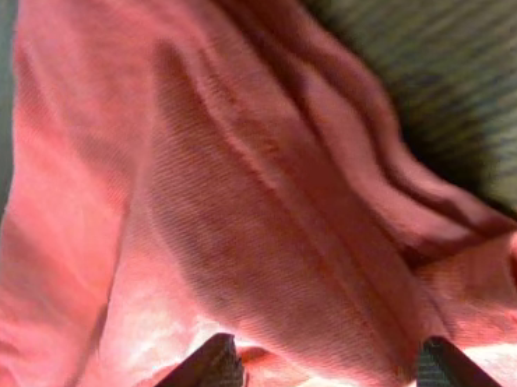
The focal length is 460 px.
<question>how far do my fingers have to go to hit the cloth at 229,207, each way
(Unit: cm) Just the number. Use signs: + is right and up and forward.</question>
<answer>[-2.1, +2.7, +1.7]</answer>
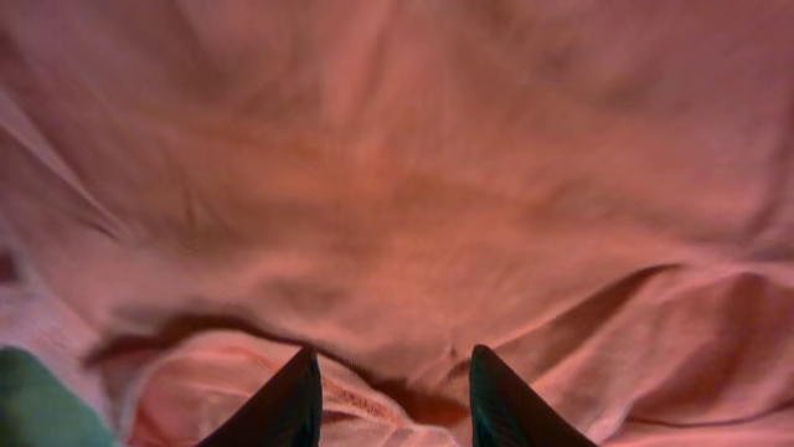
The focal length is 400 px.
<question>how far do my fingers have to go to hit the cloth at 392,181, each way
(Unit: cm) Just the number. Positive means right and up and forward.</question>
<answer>[-0.1, +2.8, +5.1]</answer>
